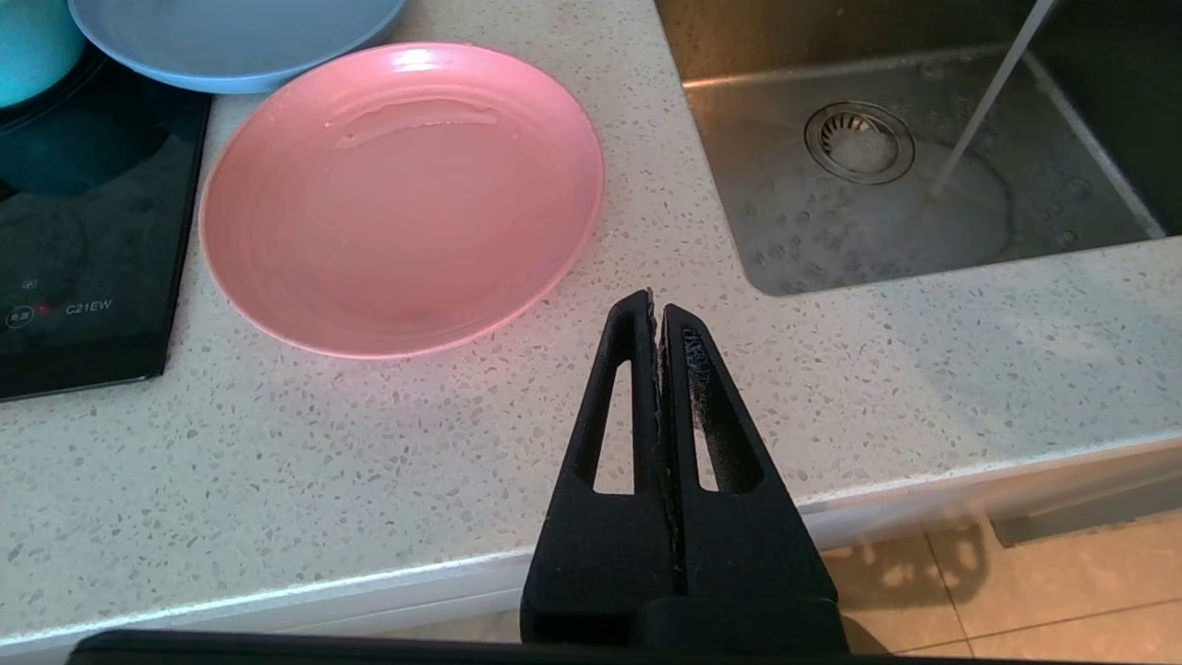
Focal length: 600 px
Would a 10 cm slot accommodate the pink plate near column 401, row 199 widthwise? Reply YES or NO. NO
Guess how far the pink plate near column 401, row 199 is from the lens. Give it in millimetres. 339 mm
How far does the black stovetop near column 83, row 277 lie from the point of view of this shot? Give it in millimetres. 306 mm
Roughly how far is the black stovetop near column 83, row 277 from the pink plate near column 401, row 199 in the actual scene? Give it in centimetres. 16.5 cm
